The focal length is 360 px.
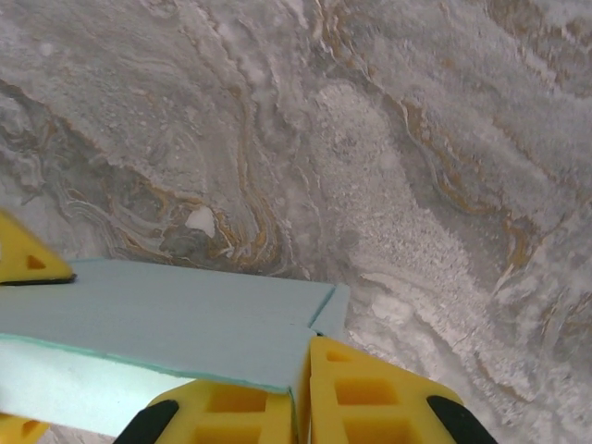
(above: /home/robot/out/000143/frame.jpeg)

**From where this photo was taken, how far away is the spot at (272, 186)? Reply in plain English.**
The spot at (272, 186) sits 23.7 cm from the camera.

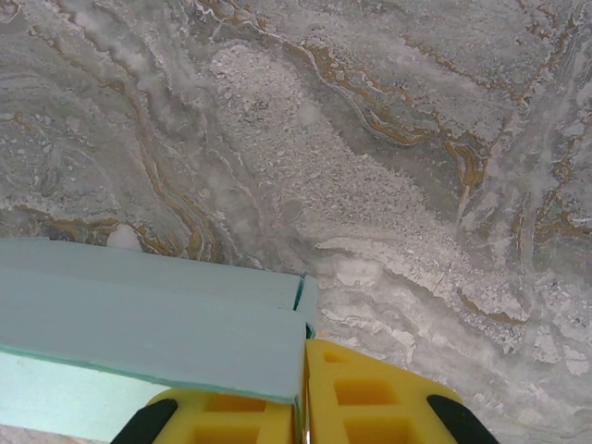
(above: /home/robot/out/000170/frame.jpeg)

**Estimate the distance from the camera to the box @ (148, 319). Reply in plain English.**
The box @ (148, 319) is at a depth of 8.1 cm.

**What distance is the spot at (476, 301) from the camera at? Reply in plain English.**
The camera is separated from the spot at (476, 301) by 19.5 cm.

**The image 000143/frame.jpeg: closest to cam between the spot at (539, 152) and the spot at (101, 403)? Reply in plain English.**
The spot at (539, 152) and the spot at (101, 403) differ in depth, and the closer of them is the spot at (101, 403).

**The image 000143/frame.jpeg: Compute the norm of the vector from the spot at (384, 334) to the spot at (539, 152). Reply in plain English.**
Straight-line distance, the spot at (384, 334) to the spot at (539, 152): 14.7 cm.

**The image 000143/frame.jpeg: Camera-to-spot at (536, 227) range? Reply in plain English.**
The distance between the lens and the spot at (536, 227) is 21.6 cm.

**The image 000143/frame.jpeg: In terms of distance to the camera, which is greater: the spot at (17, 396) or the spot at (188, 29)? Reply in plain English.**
Of the pair the spot at (17, 396) and the spot at (188, 29), the one farther out is the spot at (188, 29).

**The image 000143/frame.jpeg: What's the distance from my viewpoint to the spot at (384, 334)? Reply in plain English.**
The scene depth at the spot at (384, 334) is 22.0 cm.

